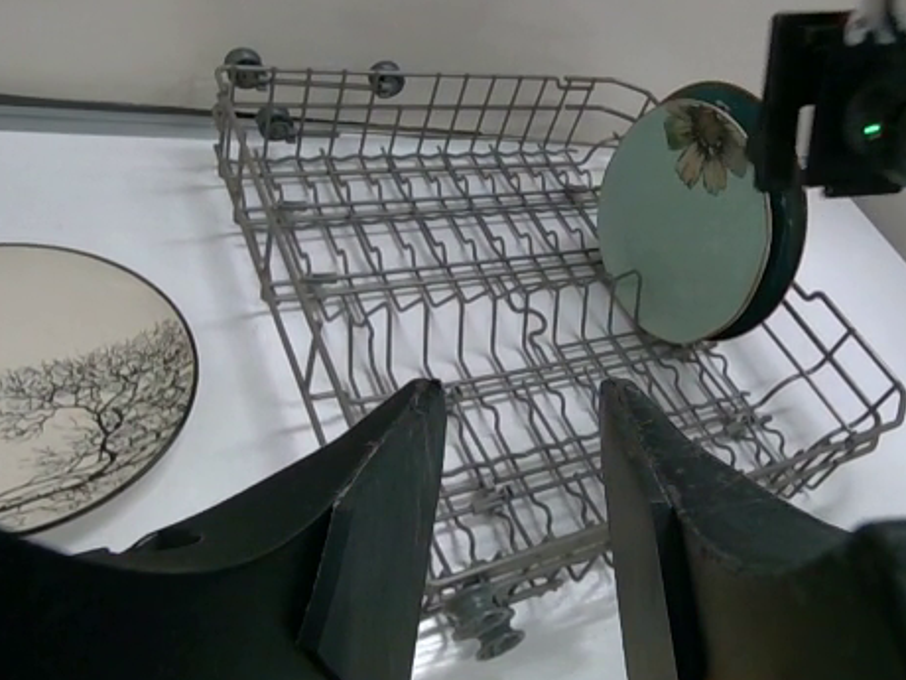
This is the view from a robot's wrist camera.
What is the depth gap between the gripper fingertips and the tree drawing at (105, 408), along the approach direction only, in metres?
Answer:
0.163 m in the pointing direction.
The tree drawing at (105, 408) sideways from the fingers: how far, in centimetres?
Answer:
26.2 cm to the left, roughly.
